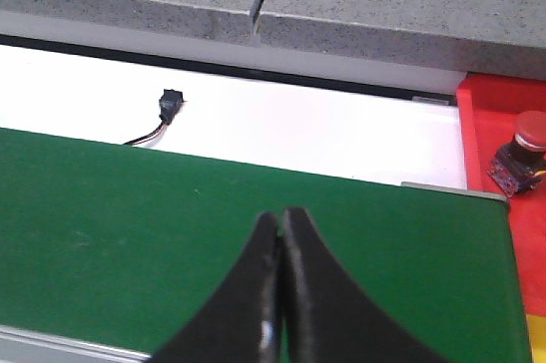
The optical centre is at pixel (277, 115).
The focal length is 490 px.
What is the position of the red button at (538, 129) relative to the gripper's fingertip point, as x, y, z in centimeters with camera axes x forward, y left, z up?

(28.4, -20.8, 2.1)

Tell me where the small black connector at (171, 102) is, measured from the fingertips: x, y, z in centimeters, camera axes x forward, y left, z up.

(39.5, 11.3, 4.6)

